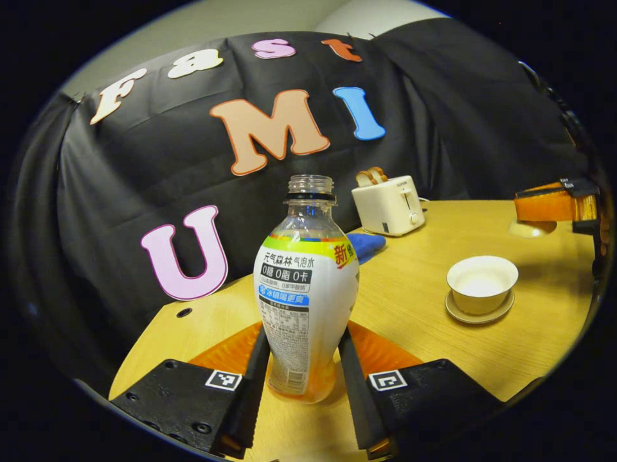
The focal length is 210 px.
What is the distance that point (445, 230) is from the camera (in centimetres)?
44.4

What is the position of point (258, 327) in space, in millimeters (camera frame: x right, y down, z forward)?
(-35, 76, 124)

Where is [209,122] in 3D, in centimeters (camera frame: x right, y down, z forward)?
(-31.2, -39.6, 51.5)

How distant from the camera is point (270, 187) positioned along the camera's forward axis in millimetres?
603

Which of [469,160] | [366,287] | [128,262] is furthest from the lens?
[469,160]

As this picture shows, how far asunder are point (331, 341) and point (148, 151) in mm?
741

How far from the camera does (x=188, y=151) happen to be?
0.51 metres

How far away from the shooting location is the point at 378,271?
37.6 cm

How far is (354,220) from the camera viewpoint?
28.14 inches

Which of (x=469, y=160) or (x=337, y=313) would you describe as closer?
(x=337, y=313)

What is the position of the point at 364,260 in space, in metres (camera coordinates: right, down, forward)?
(0.125, 0.075, 0.438)

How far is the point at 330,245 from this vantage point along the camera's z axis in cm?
9.3

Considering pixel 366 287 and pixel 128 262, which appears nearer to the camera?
pixel 366 287

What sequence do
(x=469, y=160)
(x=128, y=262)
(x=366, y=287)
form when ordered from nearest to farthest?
(x=366, y=287)
(x=128, y=262)
(x=469, y=160)

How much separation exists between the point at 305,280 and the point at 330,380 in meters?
0.11

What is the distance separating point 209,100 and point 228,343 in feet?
2.49

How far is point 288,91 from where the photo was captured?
558mm

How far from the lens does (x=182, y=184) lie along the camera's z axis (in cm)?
52.5

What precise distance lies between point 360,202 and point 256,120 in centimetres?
43.8

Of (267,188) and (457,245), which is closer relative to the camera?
(457,245)

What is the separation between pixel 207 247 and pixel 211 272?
0.289 ft

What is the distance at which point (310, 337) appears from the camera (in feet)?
0.30

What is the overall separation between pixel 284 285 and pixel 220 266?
1.812ft
